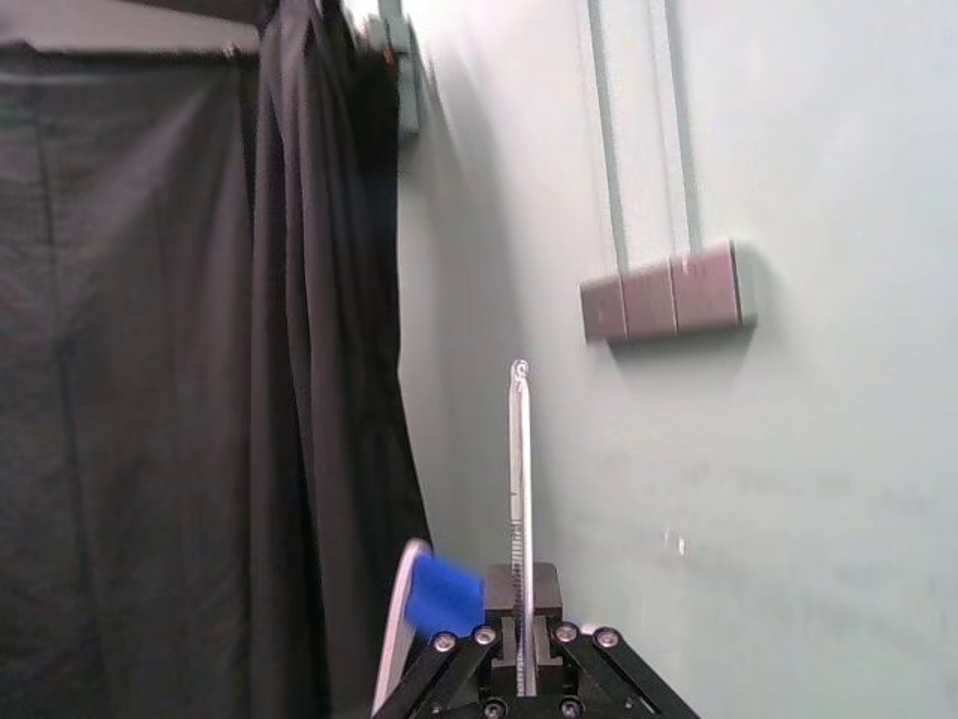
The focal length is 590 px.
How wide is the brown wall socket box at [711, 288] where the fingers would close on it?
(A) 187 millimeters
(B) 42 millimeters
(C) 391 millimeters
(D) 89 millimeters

D

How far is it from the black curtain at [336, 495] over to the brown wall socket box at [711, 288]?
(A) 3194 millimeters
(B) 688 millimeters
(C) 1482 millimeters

B

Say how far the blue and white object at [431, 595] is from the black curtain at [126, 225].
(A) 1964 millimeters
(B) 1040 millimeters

B

